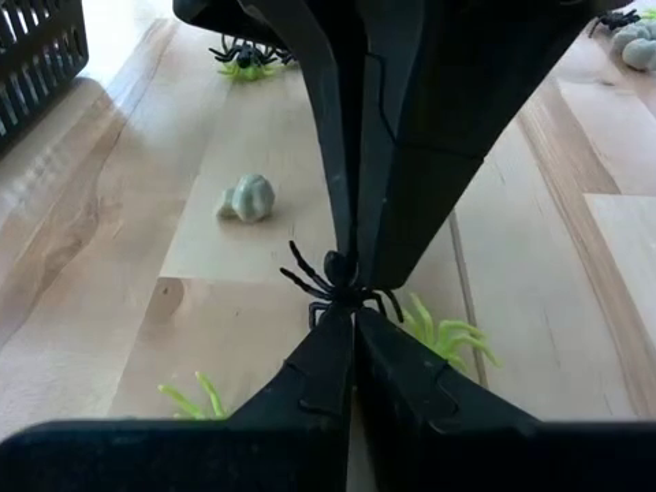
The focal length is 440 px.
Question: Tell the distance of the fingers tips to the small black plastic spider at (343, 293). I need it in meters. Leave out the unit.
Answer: 0.010

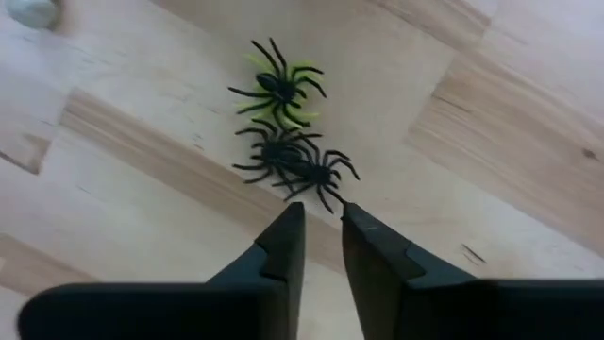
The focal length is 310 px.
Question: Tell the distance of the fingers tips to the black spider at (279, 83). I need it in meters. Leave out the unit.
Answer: 0.054

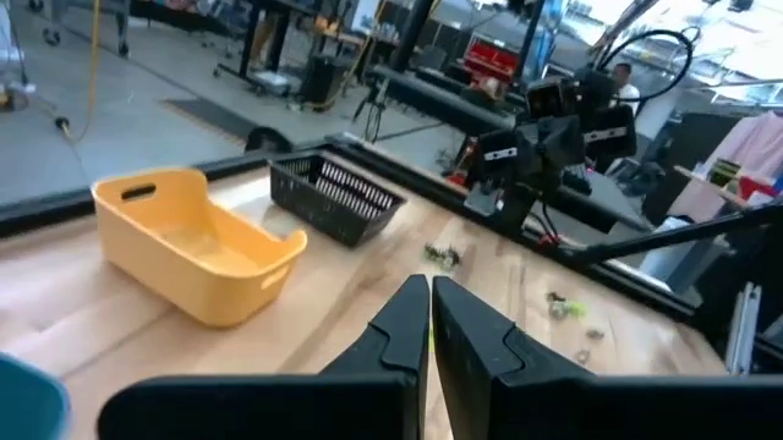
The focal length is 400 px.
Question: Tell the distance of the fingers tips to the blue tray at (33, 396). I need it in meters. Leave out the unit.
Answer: 0.181

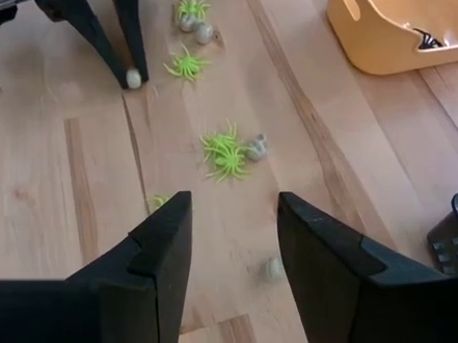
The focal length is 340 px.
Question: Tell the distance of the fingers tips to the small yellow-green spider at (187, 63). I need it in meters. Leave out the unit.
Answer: 0.175

